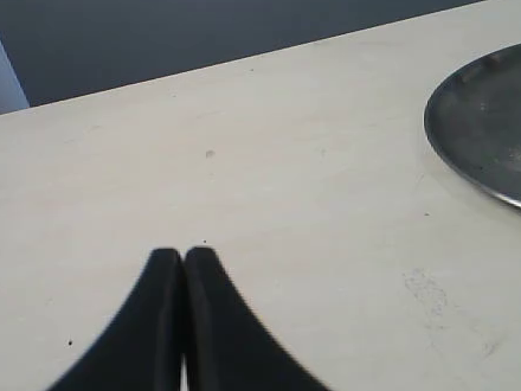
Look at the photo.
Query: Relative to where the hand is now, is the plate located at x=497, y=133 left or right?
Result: right
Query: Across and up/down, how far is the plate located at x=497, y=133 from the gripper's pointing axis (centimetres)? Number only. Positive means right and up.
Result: 24.3, -8.2
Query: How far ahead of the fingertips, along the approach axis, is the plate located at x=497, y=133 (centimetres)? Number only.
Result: 31.9
